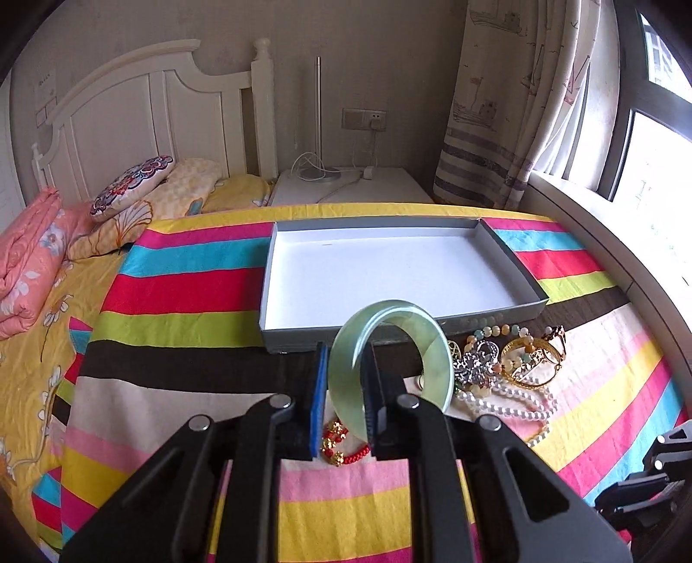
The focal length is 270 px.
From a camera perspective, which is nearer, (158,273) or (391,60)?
(158,273)

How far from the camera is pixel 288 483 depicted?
13.5 cm

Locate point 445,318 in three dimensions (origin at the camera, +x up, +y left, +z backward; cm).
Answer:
(-2.7, -8.2, -20.5)

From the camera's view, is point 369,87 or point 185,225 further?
point 369,87

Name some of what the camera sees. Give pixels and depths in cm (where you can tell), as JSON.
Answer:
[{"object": "empty grey tray", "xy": [530, 284], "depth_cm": 25.1}, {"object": "striped cloth", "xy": [182, 325], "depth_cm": 22.6}, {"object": "window sill", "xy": [606, 225]}, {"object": "pale green jade bangle", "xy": [426, 342]}, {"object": "folded pink quilt", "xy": [30, 260]}, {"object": "white nightstand", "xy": [350, 191], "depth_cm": 81.0}]

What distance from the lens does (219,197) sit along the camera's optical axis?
30.94 inches

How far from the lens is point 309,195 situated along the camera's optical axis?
78.1cm

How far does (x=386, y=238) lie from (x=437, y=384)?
22.9 centimetres

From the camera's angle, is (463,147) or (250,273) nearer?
(250,273)

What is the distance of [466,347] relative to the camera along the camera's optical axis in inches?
8.37

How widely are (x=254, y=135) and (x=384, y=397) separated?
1047mm

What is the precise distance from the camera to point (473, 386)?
7.18 inches

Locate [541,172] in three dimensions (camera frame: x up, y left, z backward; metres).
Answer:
(0.316, -0.551, -0.546)

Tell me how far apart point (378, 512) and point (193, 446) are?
13.5 centimetres

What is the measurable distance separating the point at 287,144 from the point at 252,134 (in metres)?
0.149

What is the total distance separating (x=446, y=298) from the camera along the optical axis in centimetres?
26.1

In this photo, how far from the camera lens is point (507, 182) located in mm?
558

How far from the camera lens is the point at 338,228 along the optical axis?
0.327 meters
